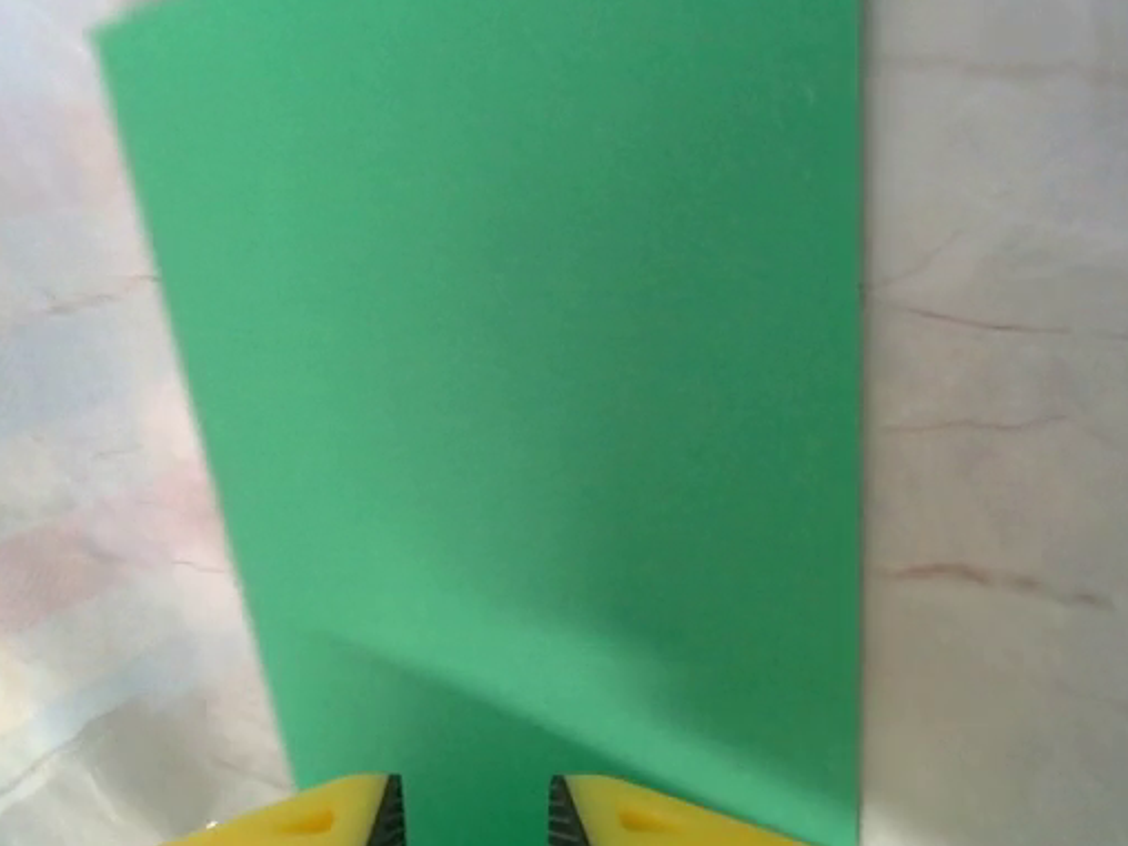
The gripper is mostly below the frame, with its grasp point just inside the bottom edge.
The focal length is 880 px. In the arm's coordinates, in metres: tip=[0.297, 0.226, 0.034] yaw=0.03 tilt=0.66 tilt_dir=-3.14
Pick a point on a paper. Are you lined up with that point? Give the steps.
Paper: pixel (518, 398)
Spot straight below the gripper: (595, 700)
Error right in the picture ≈ -0.012 m
Error up in the picture ≈ 0.037 m
Picture right, in the arm's axes = (cos(yaw), sin(yaw)) = (cos(0.03), sin(0.03)) = (1.000, 0.030)
Picture up, in the arm's axes = (-sin(yaw), cos(yaw)) = (-0.030, 1.000)
Move = error right * picture right + error up * picture up = -0.012 * (1.000, 0.030) + 0.037 * (-0.030, 1.000) = (-0.013, 0.037) m
New position = tip + move = (0.297, 0.226) + (-0.013, 0.037) = (0.284, 0.263) m
Distance to move = sqrt((-0.013)^2 + 0.037^2) = 0.039 m
Lined up (within 0.02 m)? 0.039 >= 0.02, so no
